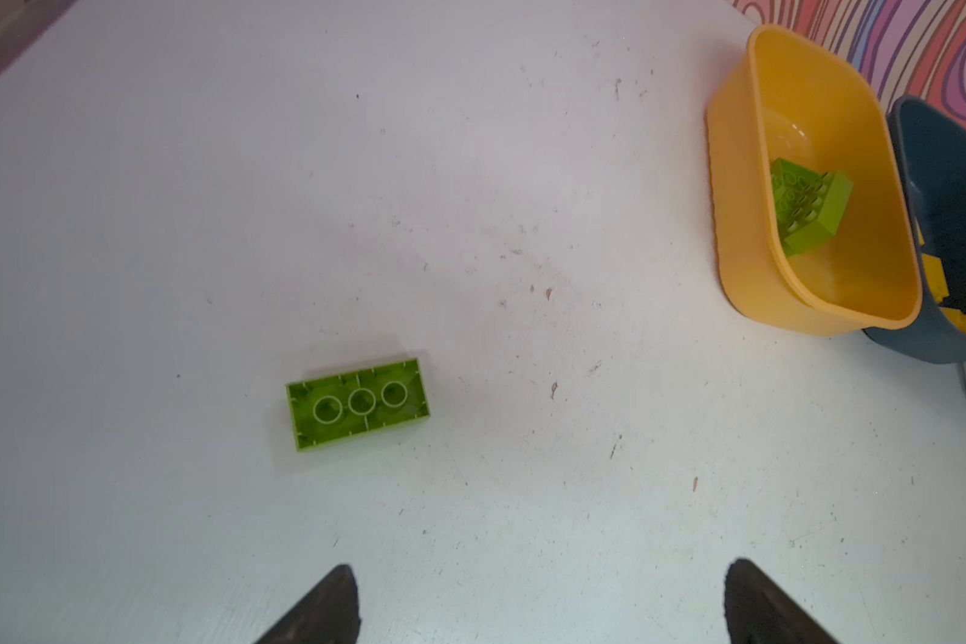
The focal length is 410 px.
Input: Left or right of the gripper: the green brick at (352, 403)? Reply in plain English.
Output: To line up with the green brick at (352, 403), the gripper must shift left.
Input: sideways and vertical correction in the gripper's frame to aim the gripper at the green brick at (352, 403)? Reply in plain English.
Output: To line the gripper up with the green brick at (352, 403) in its own frame, it should move 9.3 centimetres left and 2.7 centimetres down.
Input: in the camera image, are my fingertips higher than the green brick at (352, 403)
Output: No.
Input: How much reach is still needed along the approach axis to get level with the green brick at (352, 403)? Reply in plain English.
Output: The remaining forward travel before the fingers are even with the green brick at (352, 403) is 11.9 centimetres.
